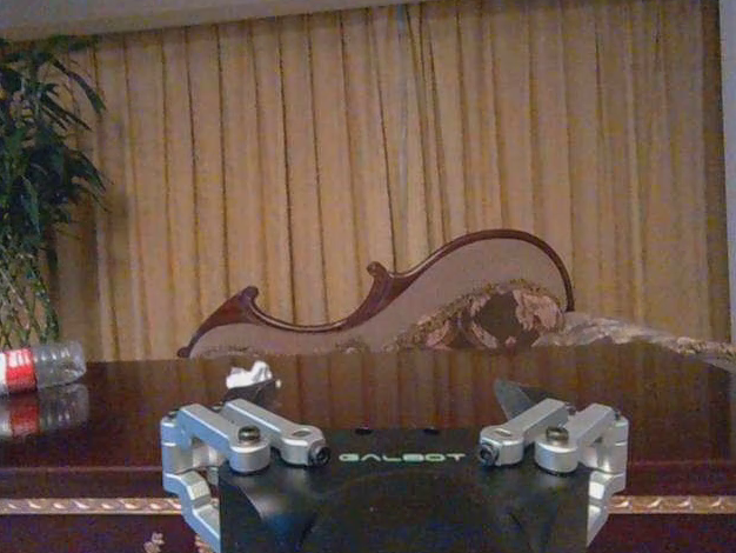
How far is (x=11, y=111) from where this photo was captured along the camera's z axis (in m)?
2.046

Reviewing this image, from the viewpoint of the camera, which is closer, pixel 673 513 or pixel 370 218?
pixel 673 513

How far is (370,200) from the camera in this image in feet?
8.085

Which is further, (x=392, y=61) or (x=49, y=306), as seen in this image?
(x=392, y=61)

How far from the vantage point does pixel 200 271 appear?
2577mm

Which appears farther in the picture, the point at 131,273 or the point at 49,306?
the point at 131,273

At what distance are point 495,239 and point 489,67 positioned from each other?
109.2 centimetres

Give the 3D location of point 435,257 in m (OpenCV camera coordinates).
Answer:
(0.288, -0.083, 1.968)

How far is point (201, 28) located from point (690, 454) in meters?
2.901

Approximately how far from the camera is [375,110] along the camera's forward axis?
2.468 metres

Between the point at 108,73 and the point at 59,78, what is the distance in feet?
0.826

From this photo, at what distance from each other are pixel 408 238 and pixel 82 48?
5.770ft

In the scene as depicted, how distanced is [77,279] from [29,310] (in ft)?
2.224

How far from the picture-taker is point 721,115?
2.338 metres

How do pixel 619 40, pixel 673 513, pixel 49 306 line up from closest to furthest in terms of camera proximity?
pixel 673 513 → pixel 49 306 → pixel 619 40

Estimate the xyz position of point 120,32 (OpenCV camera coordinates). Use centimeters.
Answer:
(-137.9, -136.1, 254.1)

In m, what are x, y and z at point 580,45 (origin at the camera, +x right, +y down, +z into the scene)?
(1.111, -1.211, 2.410)

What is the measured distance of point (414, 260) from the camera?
246.5 cm

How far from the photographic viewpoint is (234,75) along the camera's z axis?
99.47 inches

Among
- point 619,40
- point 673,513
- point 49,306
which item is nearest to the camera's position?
point 673,513

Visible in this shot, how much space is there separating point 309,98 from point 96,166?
1280 millimetres

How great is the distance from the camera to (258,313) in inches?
79.21

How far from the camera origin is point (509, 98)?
8.007 feet
